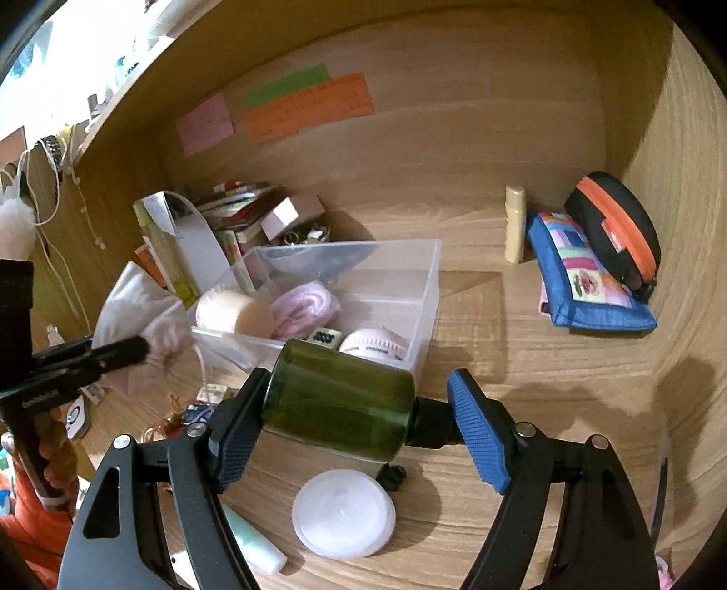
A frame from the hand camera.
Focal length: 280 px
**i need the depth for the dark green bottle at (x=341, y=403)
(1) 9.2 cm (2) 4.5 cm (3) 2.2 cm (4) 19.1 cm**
1

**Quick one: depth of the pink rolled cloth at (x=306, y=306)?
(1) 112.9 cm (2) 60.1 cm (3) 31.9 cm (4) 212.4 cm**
3

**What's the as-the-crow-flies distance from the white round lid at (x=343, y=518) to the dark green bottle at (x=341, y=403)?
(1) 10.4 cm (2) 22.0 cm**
1

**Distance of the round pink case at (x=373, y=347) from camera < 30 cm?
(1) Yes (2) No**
1

